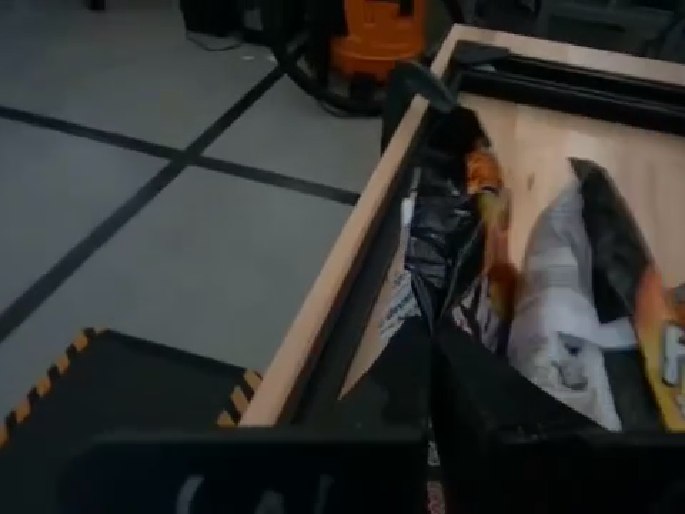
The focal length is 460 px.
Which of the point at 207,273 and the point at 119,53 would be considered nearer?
the point at 207,273

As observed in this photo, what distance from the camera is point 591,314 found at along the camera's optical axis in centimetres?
12.8

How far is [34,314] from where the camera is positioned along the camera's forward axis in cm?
129.0

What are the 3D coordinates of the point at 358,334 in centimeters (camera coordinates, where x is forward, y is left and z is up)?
(25.7, -1.0, -4.3)

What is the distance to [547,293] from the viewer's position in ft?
0.429

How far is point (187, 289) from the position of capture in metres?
1.261

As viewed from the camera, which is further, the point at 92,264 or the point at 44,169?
the point at 44,169

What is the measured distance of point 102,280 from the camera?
1.298 m

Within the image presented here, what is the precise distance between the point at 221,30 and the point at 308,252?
1.902 meters

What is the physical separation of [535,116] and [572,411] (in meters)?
0.452

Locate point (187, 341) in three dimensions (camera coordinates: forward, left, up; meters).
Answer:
(1.141, 0.365, -0.203)

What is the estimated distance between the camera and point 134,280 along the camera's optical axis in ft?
4.213

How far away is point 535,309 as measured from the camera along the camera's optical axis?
0.129 metres

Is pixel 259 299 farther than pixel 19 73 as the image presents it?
No

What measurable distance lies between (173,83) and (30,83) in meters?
0.622

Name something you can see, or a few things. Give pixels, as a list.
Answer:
- dark packet (450, 234)

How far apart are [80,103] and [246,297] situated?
142.4 centimetres

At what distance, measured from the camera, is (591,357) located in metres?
0.119
